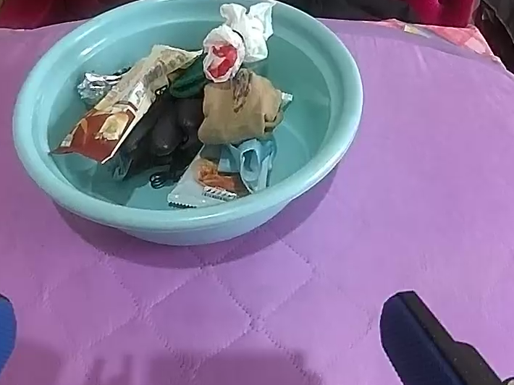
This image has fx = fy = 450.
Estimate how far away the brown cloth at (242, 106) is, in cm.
32.9
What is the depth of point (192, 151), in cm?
38.4
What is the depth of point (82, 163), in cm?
38.4
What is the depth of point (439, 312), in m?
0.278
